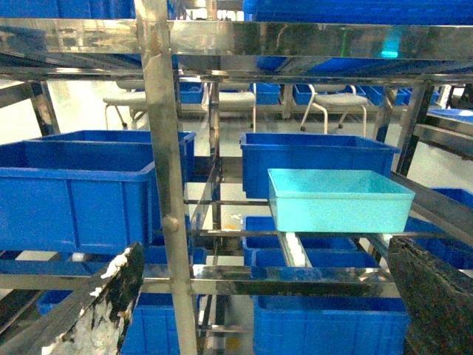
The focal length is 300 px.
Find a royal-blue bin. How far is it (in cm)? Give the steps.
Position in the image: (264, 155)
Edges: (243, 165), (391, 165)
Span in pixels = 391 - 243 = 148 px
Real span ≈ 45.1 cm
Distance from the camera = focal length * real span / span in pixels = 300 * 45.1 / 148 = 91.4 cm
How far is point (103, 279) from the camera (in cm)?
7.8
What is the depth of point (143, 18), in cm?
33.0
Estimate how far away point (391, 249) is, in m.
0.102
